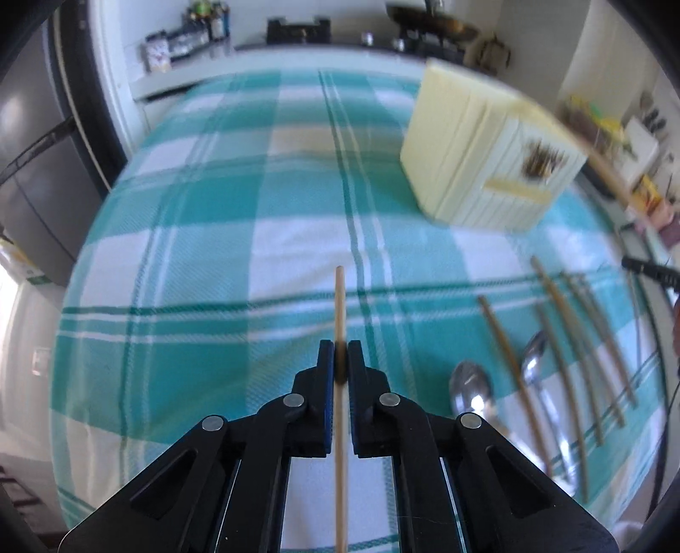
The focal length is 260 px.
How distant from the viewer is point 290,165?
0.828ft

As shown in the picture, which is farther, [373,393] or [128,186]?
[128,186]

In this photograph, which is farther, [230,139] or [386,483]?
[230,139]

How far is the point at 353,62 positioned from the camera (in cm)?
42.1

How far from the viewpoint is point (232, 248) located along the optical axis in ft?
0.636

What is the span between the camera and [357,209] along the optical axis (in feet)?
0.748

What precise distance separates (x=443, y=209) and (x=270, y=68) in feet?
1.627

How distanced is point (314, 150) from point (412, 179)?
0.371 feet

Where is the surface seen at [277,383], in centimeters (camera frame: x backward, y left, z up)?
(-14.8, 3.6, -6.2)

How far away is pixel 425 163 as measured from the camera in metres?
0.219

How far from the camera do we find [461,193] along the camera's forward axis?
0.196 metres

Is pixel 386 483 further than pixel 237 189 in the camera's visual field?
No

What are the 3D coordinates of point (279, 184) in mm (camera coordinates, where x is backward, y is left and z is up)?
(-235, 56, 93)

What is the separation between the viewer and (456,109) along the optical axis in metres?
0.155

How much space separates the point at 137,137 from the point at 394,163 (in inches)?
24.26

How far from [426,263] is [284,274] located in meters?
0.114

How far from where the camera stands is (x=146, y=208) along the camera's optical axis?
20.7 cm

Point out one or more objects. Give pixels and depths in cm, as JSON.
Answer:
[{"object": "cream ribbed wooden utensil box", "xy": [485, 158], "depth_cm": 16.0}, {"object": "teal-and-white checked tablecloth", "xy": [213, 238], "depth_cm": 19.6}]
